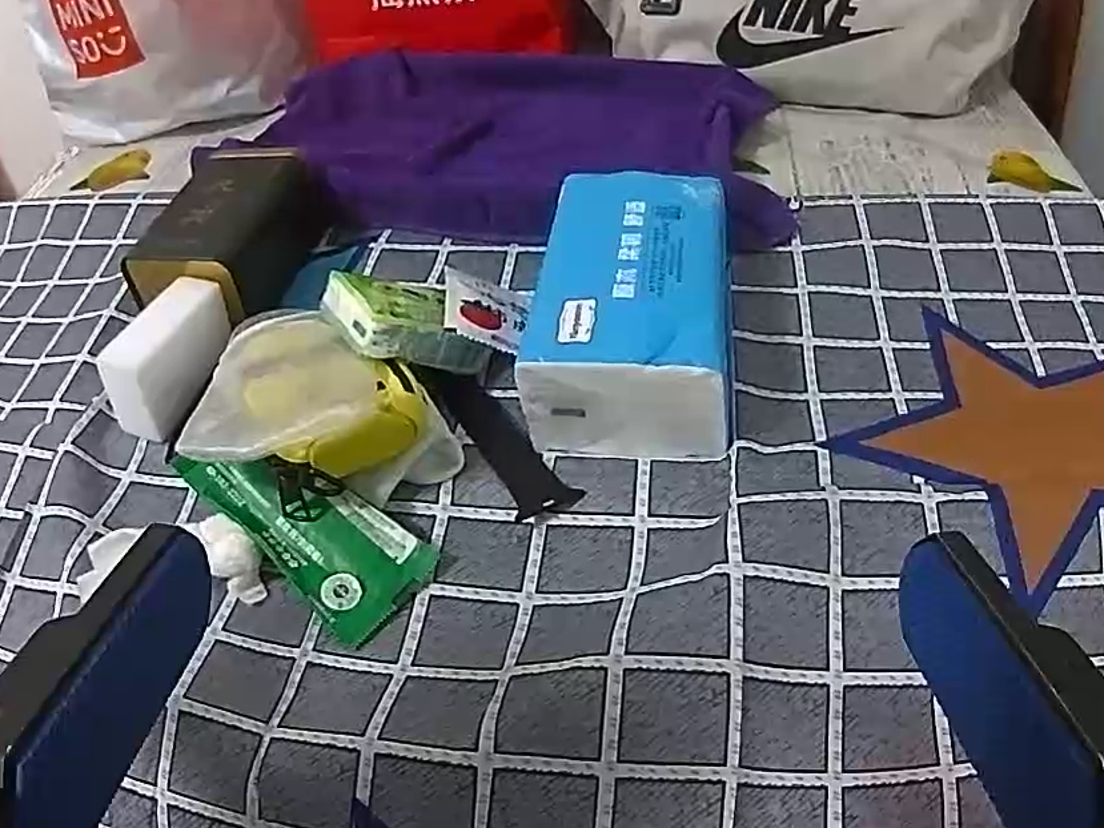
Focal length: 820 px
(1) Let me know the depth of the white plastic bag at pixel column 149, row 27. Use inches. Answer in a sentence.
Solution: That's 23.4 in.
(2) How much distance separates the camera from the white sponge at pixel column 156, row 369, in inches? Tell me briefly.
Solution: Depth: 14.7 in.
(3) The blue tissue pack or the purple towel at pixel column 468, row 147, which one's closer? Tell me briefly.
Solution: The blue tissue pack.
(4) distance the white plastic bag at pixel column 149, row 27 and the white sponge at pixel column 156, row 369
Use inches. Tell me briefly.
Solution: Estimated: 14.5 in.
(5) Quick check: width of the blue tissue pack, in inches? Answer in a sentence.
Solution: It's about 3.4 in across.
